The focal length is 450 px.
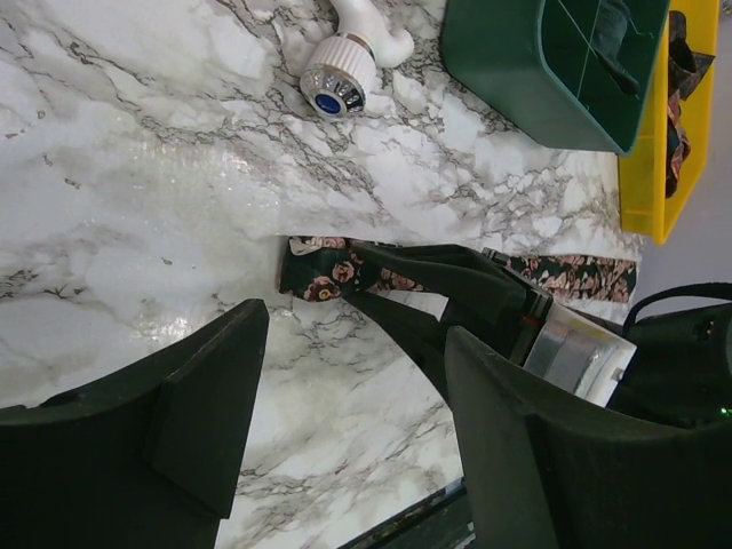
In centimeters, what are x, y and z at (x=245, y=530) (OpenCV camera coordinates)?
(-8.3, 16.8, 29.8)

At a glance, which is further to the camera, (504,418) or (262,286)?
(262,286)

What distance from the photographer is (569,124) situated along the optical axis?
377 millimetres

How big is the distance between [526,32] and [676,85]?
39.2 cm

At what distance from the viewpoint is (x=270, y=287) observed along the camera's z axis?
0.27 meters

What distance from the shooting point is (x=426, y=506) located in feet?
1.52

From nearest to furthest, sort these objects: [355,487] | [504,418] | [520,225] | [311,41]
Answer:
[504,418], [311,41], [355,487], [520,225]

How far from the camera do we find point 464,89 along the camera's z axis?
36.9 cm

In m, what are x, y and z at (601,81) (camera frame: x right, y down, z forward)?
(0.216, -0.185, 0.413)

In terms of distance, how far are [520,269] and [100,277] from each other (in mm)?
398

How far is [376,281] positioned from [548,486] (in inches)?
9.78

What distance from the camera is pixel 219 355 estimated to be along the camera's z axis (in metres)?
0.11

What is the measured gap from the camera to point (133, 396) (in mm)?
76

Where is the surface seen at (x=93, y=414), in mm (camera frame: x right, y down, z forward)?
(-40, 19, 63)

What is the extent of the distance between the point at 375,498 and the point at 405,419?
7.3cm

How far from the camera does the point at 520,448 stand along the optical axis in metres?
0.08

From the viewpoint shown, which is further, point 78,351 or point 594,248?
point 594,248

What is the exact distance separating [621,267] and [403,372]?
0.55m

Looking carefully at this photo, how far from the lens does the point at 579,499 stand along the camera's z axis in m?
0.06

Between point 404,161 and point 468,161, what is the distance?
84mm

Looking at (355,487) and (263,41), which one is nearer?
(263,41)

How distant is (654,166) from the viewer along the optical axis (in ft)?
1.99

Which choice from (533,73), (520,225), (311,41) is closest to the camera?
(311,41)
